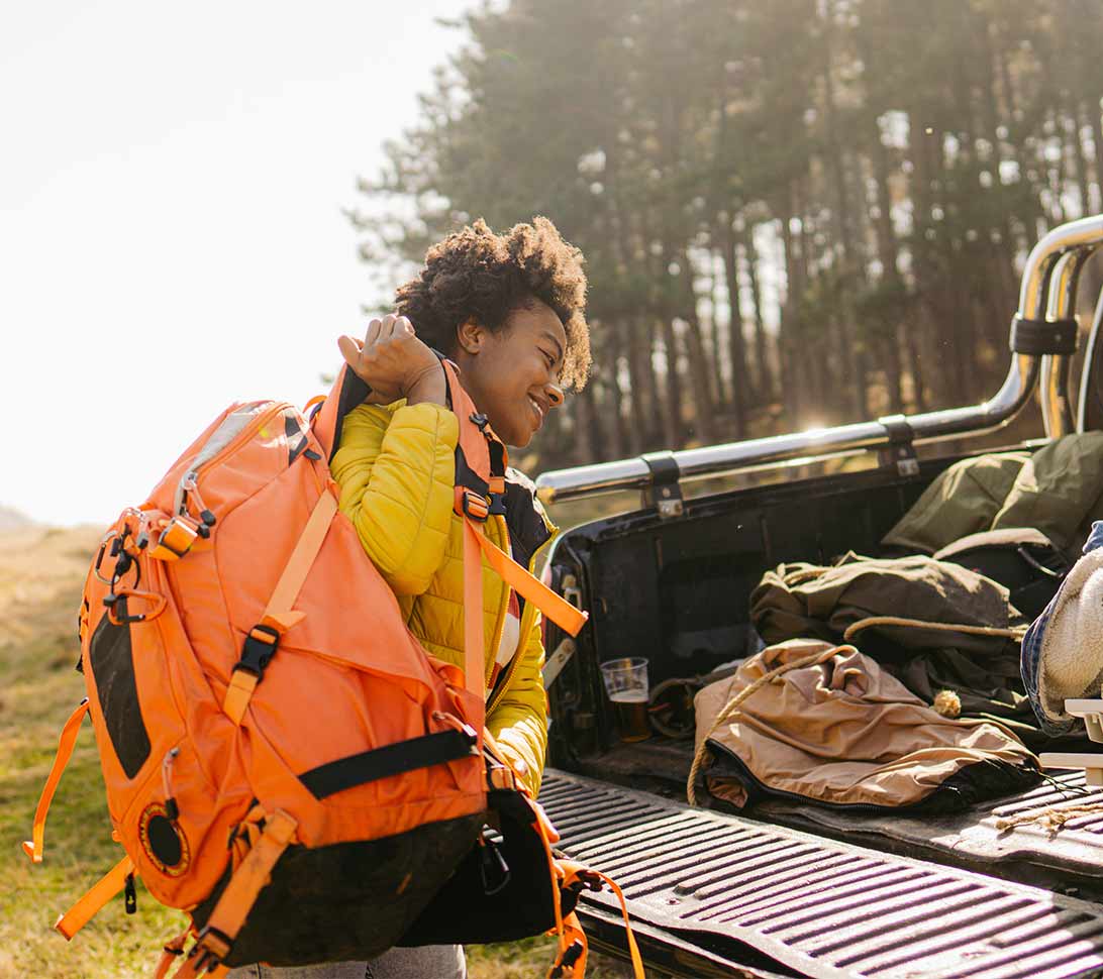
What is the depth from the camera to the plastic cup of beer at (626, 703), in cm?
332.8
